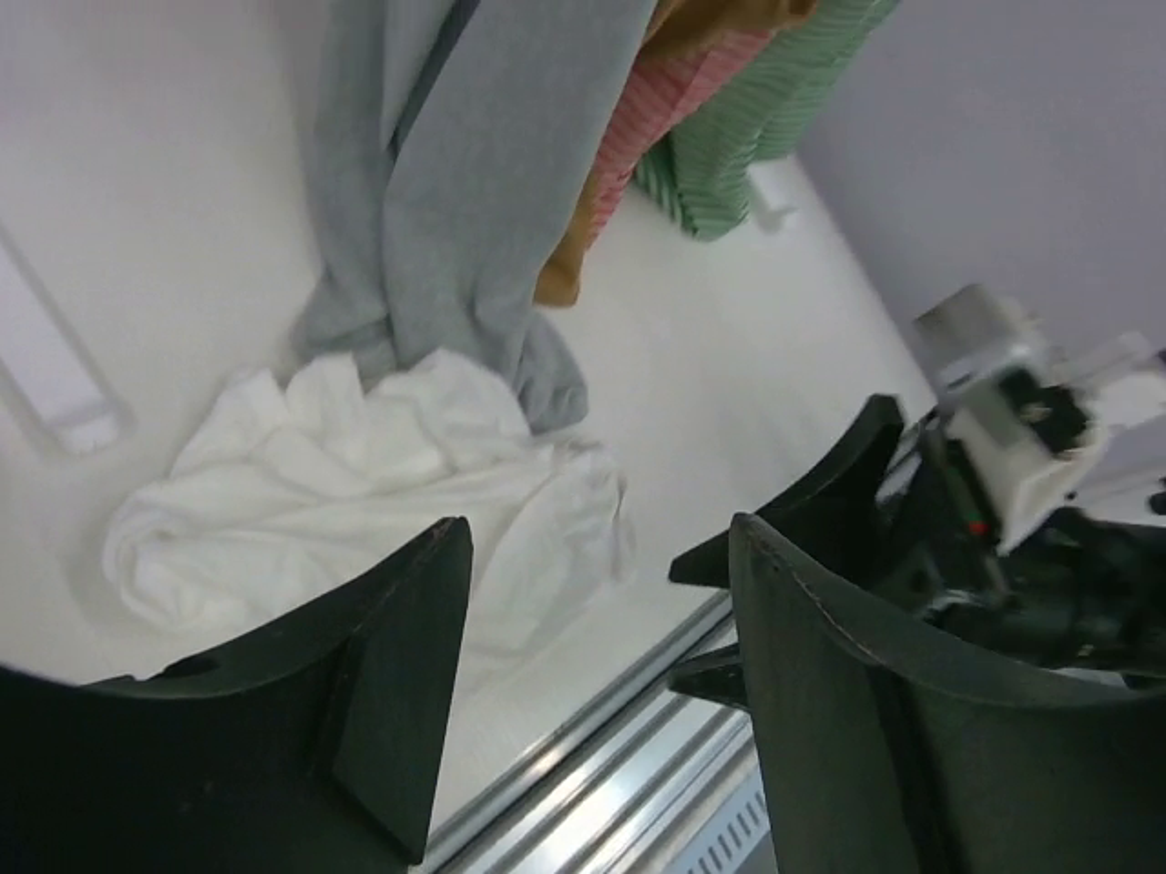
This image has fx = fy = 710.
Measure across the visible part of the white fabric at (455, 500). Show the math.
Actual size ≈ 29.6 cm
Edge pixels: (160, 482), (620, 511)
Apparent size = √((620 − 160)² + (511 − 482)²) = 461 px
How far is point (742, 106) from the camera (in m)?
0.527
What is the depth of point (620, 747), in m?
0.474
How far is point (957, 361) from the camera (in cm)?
21.5
